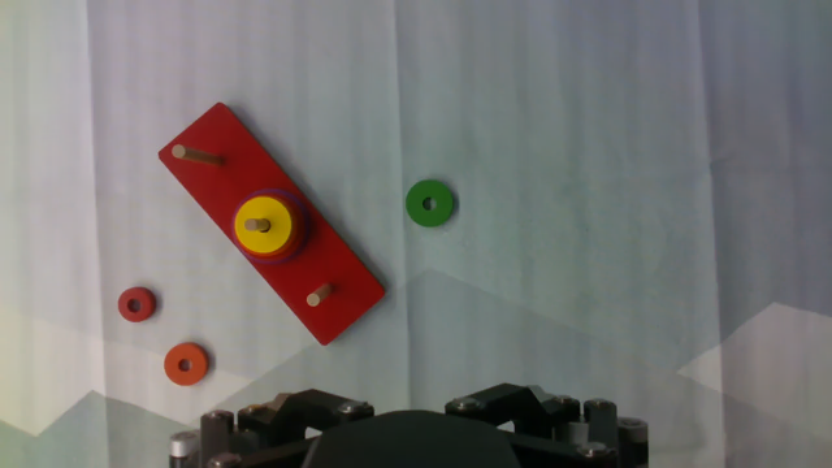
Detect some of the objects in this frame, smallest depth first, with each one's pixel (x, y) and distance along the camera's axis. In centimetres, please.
yellow ring: [276, 211]; 38.0 cm
red wooden peg board: [247, 169]; 40.6 cm
red ring: [146, 298]; 41.3 cm
green ring: [421, 191]; 41.6 cm
orange ring: [186, 364]; 41.9 cm

